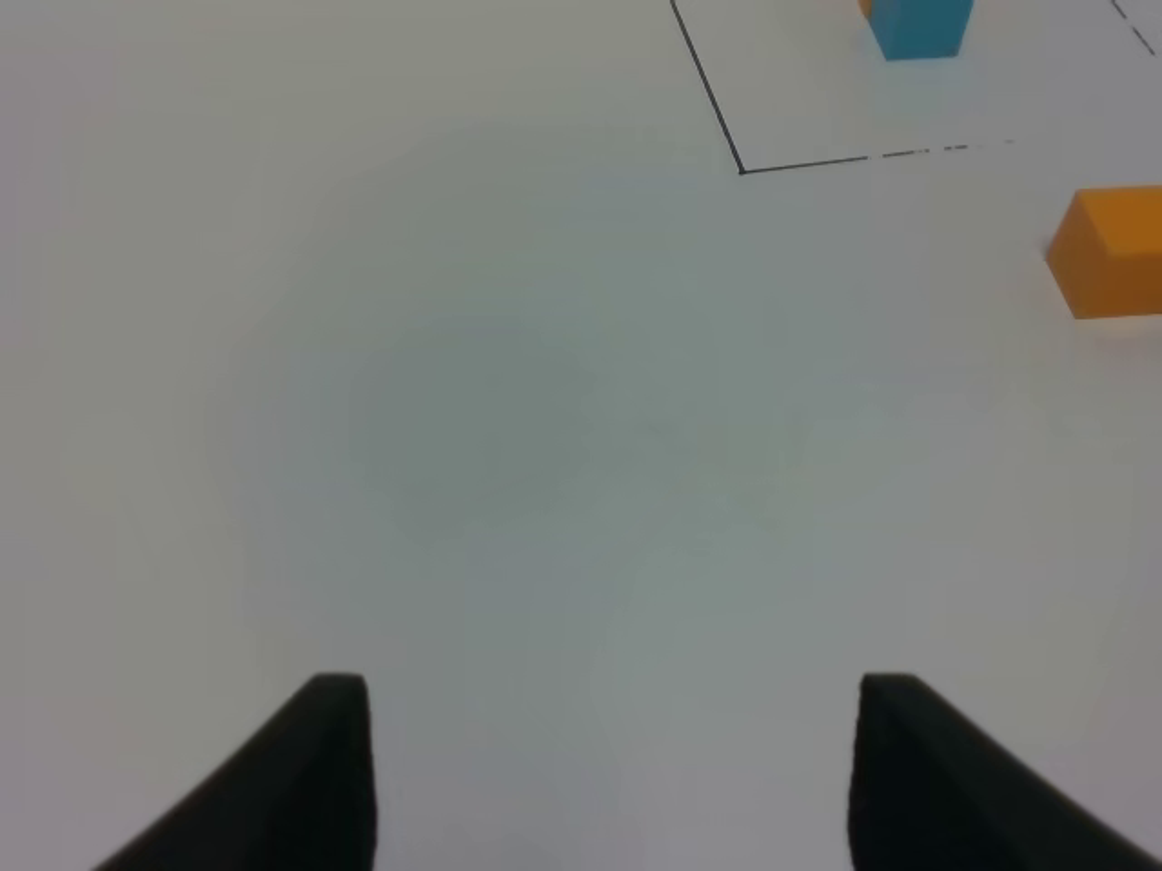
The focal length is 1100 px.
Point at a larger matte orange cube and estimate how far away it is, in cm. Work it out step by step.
Pixel: (1112, 251)
Edge pixels: (1103, 189), (1103, 316)
Apparent size = 316 - 189 = 127 px
Physical size ≈ 4.3 cm
Distance from the camera = focal length · physical size / apparent size = 1100 · 4.3 / 127 = 37.2 cm
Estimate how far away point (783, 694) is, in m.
0.291
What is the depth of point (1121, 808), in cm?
27.1
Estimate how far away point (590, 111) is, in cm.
46.6
